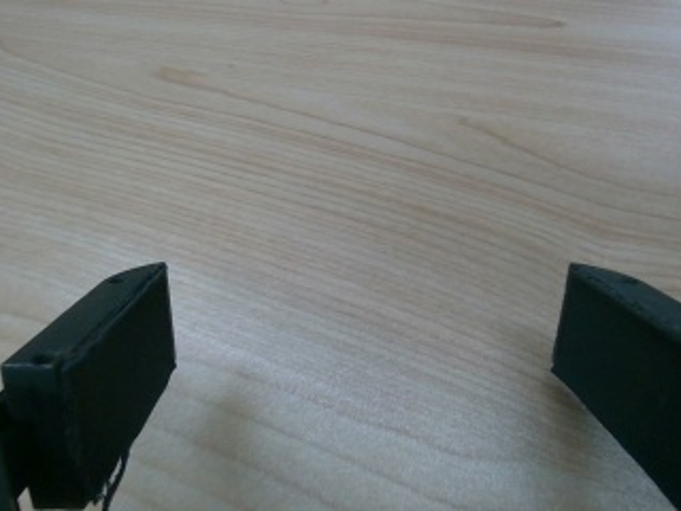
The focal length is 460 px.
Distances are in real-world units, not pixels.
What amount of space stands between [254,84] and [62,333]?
12.9cm

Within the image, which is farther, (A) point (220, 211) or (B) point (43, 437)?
(A) point (220, 211)

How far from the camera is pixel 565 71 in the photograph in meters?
0.158

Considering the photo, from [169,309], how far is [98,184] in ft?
0.278

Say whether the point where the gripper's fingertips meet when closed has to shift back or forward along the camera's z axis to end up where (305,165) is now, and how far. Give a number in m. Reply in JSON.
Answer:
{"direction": "forward", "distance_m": 0.034}

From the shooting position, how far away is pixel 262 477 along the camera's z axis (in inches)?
3.98

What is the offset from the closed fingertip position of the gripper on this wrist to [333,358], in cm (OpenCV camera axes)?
(-0.7, 1.9, 0.1)

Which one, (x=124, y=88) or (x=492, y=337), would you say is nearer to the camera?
(x=492, y=337)

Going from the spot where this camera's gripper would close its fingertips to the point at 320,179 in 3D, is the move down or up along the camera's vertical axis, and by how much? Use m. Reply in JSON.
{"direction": "up", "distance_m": 0.030}

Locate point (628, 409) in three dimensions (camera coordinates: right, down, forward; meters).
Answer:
(0.045, 0.024, 0.074)

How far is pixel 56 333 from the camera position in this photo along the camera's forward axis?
65mm

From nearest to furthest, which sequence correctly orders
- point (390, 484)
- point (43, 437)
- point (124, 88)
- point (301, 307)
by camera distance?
1. point (43, 437)
2. point (390, 484)
3. point (301, 307)
4. point (124, 88)

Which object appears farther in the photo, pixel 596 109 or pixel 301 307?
pixel 596 109

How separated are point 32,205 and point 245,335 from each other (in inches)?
3.56

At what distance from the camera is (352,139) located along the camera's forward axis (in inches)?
5.93

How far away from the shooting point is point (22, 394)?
0.058m

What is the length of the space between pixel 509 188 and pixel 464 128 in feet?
0.088

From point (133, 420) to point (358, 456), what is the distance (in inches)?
1.96

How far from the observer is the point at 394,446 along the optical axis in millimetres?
102

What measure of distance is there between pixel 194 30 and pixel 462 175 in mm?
131

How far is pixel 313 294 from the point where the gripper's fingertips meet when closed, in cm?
1.6

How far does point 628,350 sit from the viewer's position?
0.240 feet

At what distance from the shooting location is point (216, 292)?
126 millimetres

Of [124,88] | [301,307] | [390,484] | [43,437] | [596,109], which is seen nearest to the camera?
[43,437]

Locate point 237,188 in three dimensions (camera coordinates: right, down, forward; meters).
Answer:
(-0.033, -0.021, 0.144)

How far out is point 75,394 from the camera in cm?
6.0

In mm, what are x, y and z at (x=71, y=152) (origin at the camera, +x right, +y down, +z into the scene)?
(-95, -37, 160)
